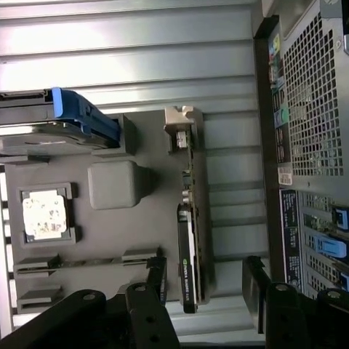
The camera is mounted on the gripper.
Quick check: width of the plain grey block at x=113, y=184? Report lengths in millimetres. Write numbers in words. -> Thirty millimetres
